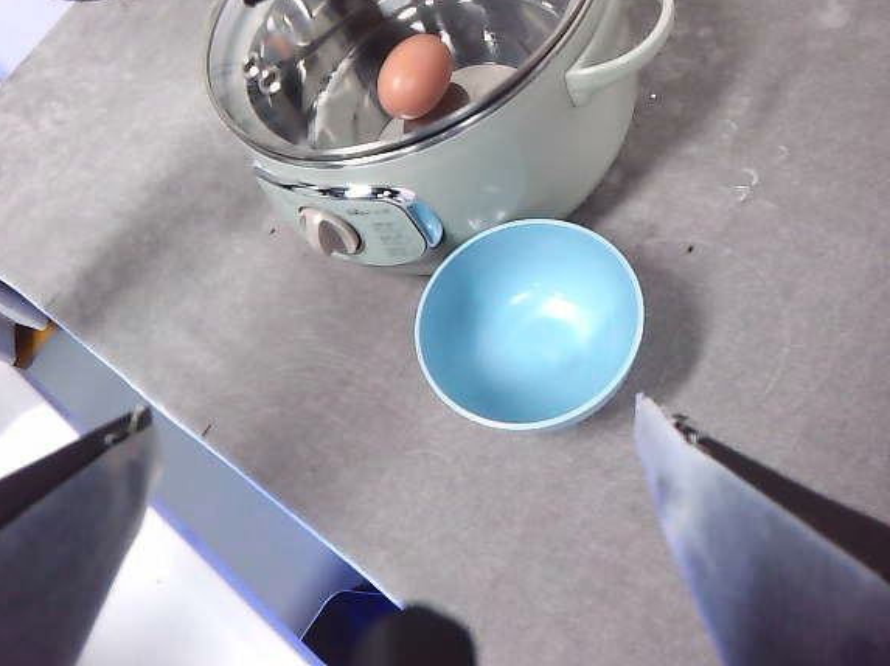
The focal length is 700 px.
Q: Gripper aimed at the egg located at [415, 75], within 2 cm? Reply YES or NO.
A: NO.
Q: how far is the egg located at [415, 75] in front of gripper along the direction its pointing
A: Approximately 33.6 cm.
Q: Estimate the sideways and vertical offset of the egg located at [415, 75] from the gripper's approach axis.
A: 0.7 cm right, then 4.0 cm up.
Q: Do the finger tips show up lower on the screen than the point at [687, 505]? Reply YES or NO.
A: NO.
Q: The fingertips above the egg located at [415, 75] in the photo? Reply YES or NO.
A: NO.
